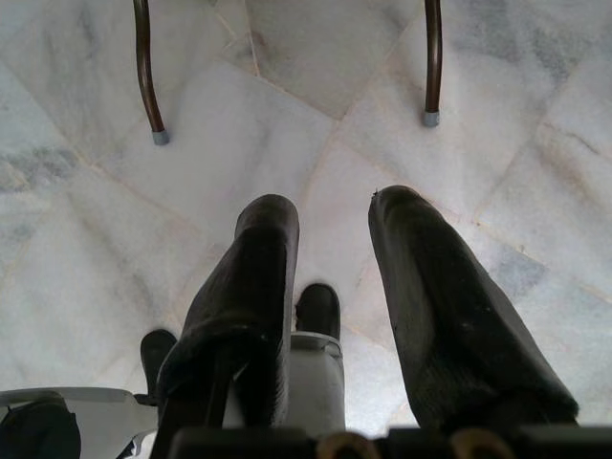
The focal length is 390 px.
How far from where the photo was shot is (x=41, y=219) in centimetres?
68.9

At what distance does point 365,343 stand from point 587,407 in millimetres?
359

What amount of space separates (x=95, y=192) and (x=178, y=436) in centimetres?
70.1

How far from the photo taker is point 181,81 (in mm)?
642

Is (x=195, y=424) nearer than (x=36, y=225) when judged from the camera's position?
Yes

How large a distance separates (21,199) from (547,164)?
0.887 meters

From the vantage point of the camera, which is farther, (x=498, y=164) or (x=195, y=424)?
(x=498, y=164)

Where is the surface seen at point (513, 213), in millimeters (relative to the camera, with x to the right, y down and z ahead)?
(320, -17, 595)

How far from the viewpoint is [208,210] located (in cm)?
61.2

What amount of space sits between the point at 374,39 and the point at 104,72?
45.9 cm

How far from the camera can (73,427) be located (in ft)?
1.131

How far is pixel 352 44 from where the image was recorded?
60.6 cm

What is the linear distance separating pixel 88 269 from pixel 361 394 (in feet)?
1.627

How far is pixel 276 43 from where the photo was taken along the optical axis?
622 millimetres

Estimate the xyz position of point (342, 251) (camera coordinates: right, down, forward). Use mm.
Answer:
(56, 41, 586)

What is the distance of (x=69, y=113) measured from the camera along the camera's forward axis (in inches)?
26.65

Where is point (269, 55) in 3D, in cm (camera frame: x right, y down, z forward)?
(-5.9, -27.3, 62.4)

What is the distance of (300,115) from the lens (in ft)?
1.989

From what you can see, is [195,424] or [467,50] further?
[467,50]

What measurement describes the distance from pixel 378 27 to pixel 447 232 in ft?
2.041

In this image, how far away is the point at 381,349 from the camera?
57.7 centimetres
